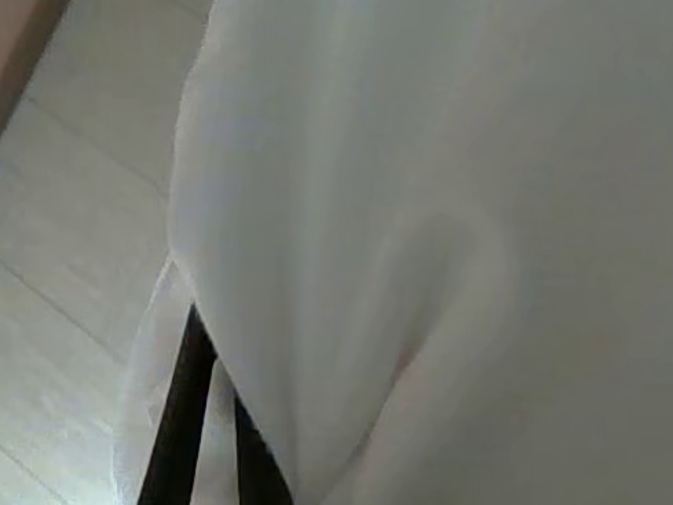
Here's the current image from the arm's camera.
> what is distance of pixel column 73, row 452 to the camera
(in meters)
Somewhere near 1.121 metres.
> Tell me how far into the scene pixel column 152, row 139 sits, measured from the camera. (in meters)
1.071 metres.
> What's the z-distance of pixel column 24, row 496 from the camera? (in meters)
It's roughly 1.151 metres from the lens.
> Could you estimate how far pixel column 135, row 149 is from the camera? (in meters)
Depth: 1.086 metres.
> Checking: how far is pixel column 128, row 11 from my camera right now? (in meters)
Roughly 1.079 metres from the viewpoint.
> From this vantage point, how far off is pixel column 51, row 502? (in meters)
It's 1.134 metres away.
